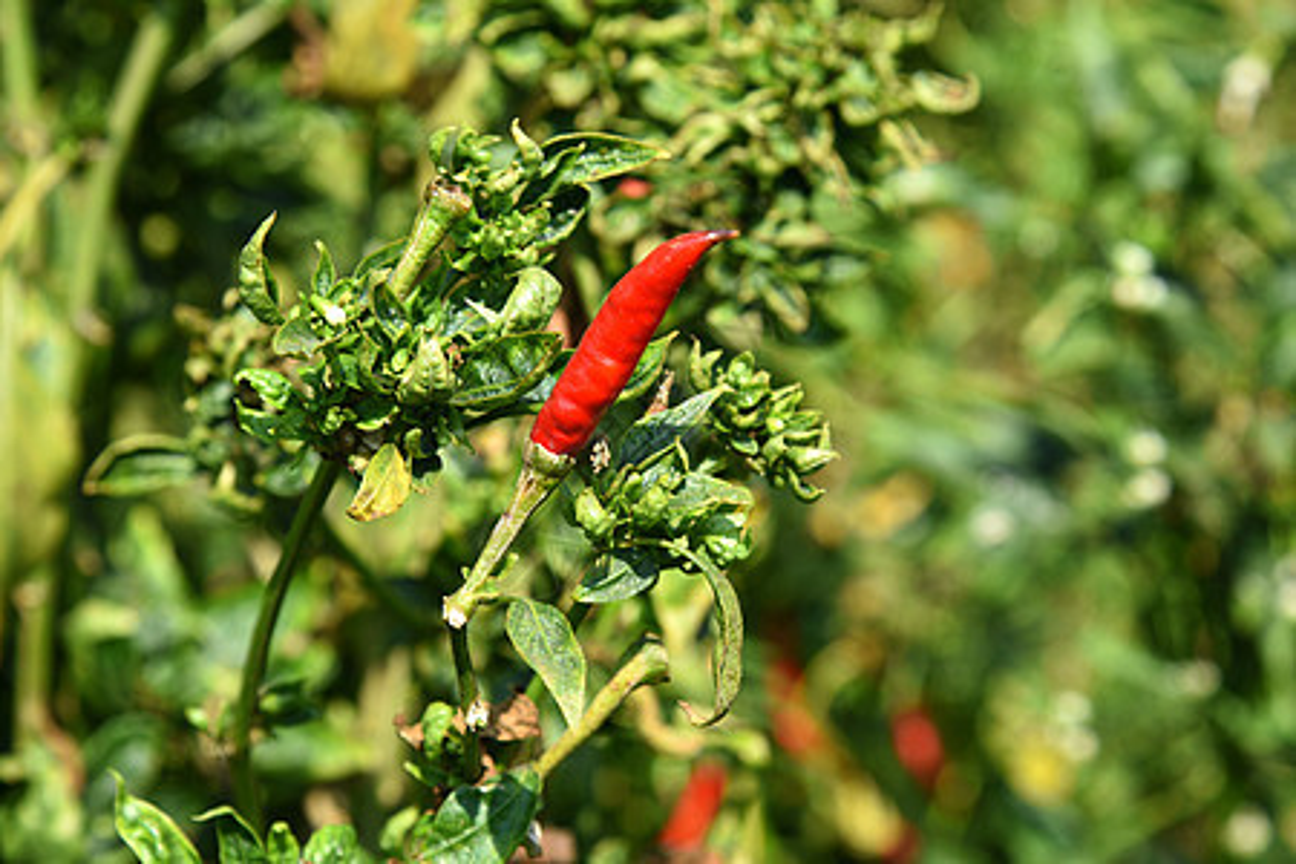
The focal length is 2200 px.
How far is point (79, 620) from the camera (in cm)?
60.0
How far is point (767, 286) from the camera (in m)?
0.488
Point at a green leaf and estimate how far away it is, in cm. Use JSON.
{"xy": [724, 643], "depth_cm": 37.4}
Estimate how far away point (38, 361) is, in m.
0.575
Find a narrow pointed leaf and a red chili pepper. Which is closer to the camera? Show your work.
Narrow pointed leaf: pixel (139, 468), depth ≈ 49.2 cm
Red chili pepper: pixel (617, 341), depth ≈ 37.4 cm
Compare the depths: 37.4 < 49.2
Answer: red chili pepper
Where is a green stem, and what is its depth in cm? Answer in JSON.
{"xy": [266, 635], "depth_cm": 42.0}
